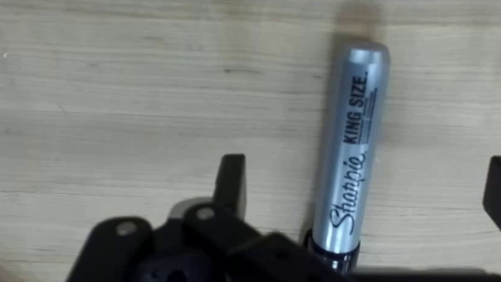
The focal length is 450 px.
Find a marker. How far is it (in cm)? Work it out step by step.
Pixel: (360, 68)
Endpoints: (322, 152), (373, 160)
Size in the image = sqrt((373 - 322)^2 + (160 - 152)^2) = 52 px
True size: about 2.0 cm
Distance from the camera = focal length * true size / size in the image = 450 * 2.0 / 52 = 17.3 cm
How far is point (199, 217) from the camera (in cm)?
11.3
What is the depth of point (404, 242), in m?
0.218
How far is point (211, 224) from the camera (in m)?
0.110
